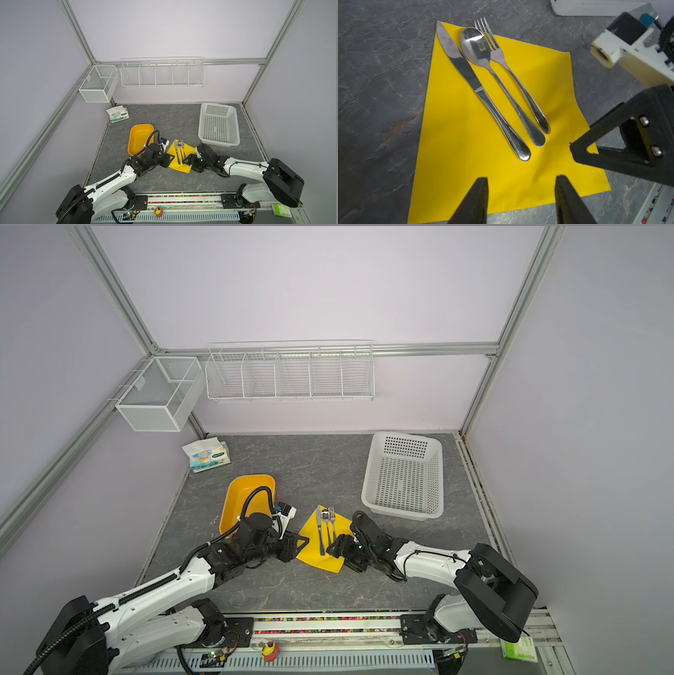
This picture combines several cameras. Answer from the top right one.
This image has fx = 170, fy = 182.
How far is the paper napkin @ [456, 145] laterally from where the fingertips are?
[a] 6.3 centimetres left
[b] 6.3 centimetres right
[a] 6.3 centimetres left
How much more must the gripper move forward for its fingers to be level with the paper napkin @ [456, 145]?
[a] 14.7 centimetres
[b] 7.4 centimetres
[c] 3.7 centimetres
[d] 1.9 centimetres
[b] 7.4 centimetres
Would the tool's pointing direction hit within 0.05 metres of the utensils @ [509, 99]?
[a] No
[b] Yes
[b] Yes
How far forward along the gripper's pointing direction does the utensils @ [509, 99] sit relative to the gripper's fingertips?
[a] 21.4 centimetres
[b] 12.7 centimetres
[b] 12.7 centimetres
